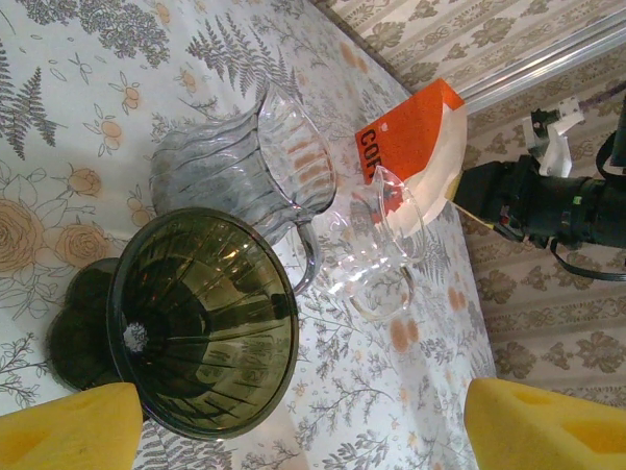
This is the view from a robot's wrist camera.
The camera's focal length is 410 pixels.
left or right: gripper position relative to the grey ribbed cone in the image?

right

Going sideways, which direction moves the gripper away from the orange-and-white pack: right or left?

left

So to get the grey ribbed cone to the orange-and-white pack, are we moving it closer to the camera or farther from the camera?

farther

